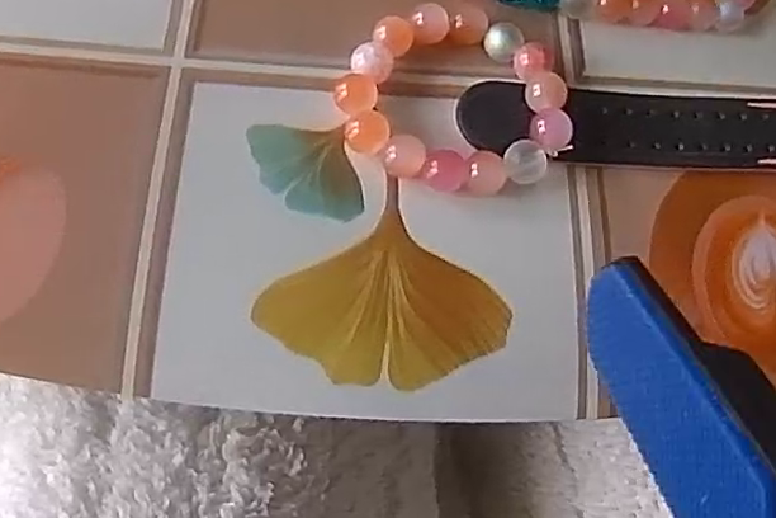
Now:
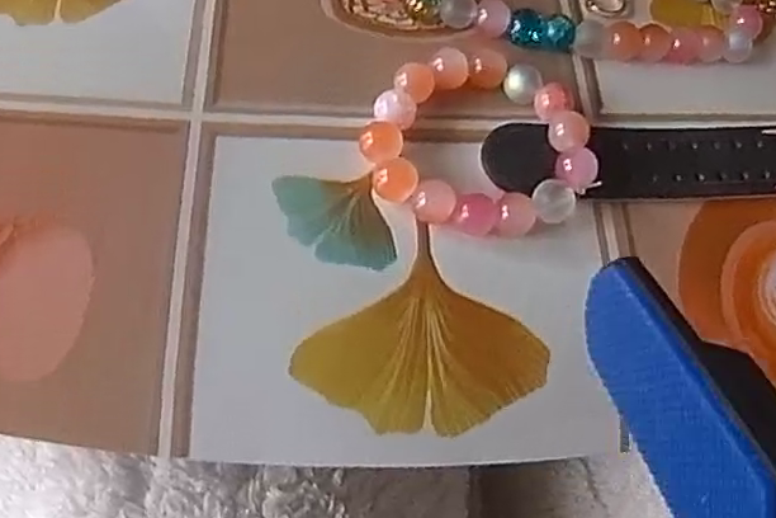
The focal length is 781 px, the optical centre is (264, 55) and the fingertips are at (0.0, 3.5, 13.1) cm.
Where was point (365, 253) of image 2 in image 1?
[334, 204]
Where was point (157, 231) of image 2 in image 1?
[132, 176]
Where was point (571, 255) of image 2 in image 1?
[539, 217]
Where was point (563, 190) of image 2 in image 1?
[535, 151]
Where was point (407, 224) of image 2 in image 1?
[377, 177]
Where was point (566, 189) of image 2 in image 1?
[538, 151]
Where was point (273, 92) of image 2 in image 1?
[253, 40]
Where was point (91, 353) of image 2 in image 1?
[61, 293]
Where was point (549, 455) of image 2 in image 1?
[513, 416]
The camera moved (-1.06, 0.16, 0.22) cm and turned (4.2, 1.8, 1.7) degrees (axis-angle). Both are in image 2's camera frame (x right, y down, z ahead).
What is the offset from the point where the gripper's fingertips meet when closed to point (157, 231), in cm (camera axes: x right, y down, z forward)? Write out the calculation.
Match in image 1: (132, 176)
Lens distortion: small
Corrected for the turn = (132, 176) rotated by (-4.2, -1.8, -1.7) degrees = (109, 241)
Parallax in x = 109 - 157 = -48 px
Pixels from centre = 109 - 264 = -155 px
Depth = (focal length · move right - pixels from centre · move ahead) / parallax = (781 · (-1.06) - (-155) · 0.22) / (-48) = (-827.86 - (-34.1)) / (-48) = -793.76 / (-48) = 16.5 cm
Right of the camera = (x - centre x) · depth / focal length = (157 - 264) · 16.5 / 781 = -2.3 cm
Down from the camera = (y - centre y) · depth / focal length = (231 - 55) · 16.5 / 781 = 3.7 cm
From the fingertips = (right, down, depth) - fingertips = (-2.3, 3.7, 16.5) - (0.0, 3.5, 13.1) = (-2.3, 0.2, 3.4) cm
Between the fingers? no
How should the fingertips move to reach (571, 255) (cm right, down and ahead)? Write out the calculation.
Match in image 1: (539, 217)
Lens distortion: too large to triangulate
Estimated depth ≈ 15.9 cm
Right of the camera ≈ 6.8 cm
Down from the camera ≈ 4.4 cm
From the fingertips = (right, down, depth) - fingertips = (6.8, 4.4, 15.9) - (0.0, 3.5, 13.1) = (6.8, 0.9, 2.8) cm
Between the fingers? no
